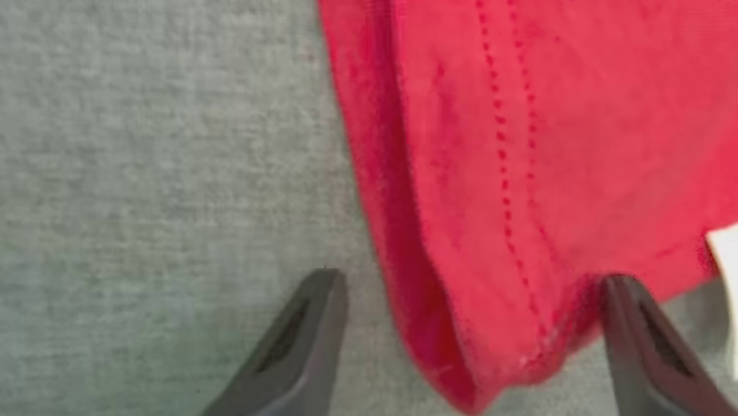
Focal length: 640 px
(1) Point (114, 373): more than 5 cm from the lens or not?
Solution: Yes.
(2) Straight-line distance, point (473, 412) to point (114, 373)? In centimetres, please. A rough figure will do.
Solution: 6 cm.
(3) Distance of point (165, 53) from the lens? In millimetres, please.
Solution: 93 mm.
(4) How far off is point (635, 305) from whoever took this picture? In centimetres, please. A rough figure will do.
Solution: 9 cm.
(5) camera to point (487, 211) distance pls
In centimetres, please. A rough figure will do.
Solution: 10 cm.
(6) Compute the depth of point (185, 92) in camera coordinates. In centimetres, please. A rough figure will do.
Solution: 9 cm.
